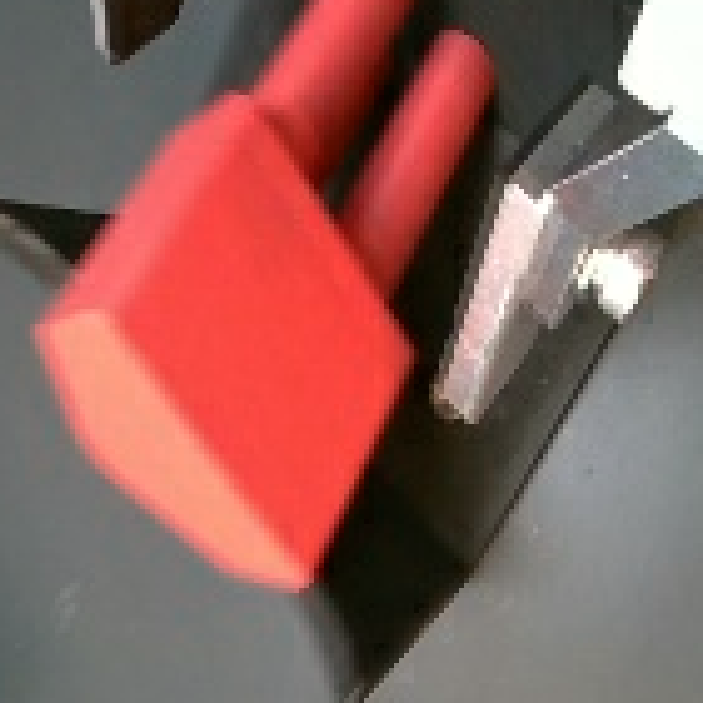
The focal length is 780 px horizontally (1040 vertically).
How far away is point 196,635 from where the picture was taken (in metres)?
0.241

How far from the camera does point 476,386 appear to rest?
0.433 ft

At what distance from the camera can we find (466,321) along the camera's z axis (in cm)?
12.7

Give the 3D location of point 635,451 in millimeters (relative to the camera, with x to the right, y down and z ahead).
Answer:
(64, 17, 190)

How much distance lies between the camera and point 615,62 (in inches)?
6.30

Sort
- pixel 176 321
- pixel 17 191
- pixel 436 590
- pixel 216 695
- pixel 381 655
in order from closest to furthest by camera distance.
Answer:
pixel 176 321
pixel 381 655
pixel 436 590
pixel 216 695
pixel 17 191

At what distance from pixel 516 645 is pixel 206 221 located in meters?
0.122

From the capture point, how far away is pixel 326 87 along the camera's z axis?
150 mm

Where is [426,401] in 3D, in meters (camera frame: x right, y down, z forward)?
(0.018, 0.009, 0.202)

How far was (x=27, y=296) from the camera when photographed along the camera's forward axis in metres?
0.266

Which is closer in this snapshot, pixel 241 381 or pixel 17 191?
pixel 241 381

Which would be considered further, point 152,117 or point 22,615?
point 22,615

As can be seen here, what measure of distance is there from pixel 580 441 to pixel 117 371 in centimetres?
11.7

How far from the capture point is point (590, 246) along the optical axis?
11.3cm

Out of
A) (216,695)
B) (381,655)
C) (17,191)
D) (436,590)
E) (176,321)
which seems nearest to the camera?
(176,321)

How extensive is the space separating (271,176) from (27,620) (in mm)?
197

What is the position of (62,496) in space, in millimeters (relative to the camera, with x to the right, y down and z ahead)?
(-100, 38, 262)

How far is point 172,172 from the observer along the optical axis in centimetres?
13.4

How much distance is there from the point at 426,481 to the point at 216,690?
0.088m

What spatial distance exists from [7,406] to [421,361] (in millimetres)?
159

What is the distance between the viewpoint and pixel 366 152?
0.206m

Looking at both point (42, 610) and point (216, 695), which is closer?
point (216, 695)

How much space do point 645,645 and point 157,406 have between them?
127 millimetres
